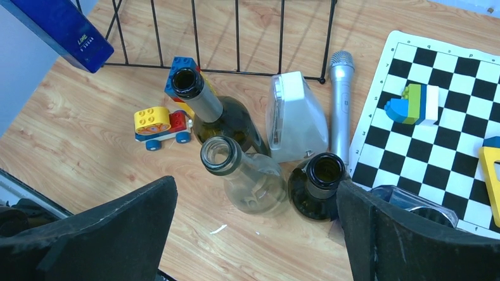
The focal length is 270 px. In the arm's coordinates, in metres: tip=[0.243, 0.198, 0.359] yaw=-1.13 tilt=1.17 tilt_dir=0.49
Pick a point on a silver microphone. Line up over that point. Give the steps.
Silver microphone: at (342, 66)
Going straight down, the gripper lands at: (289, 216)
Error right in the picture ≈ 0.105 m
Error up in the picture ≈ 0.261 m
Picture right, in the arm's axes = (cos(yaw), sin(yaw)) = (cos(-1.13), sin(-1.13)) = (0.427, -0.904)
Picture up, in the arm's axes = (-sin(yaw), cos(yaw)) = (0.904, 0.427)
Move = error right · picture right + error up · picture up = 0.105 · (0.427, -0.904) + 0.261 · (0.904, 0.427) = (0.281, 0.017) m
Goal = tip + move = (0.243, 0.198) + (0.281, 0.017) = (0.524, 0.215) m
Length of the move = √(0.281² + 0.017²) = 0.282 m
Already lined up (within 0.02 m)? 0.282 ≥ 0.02, so no
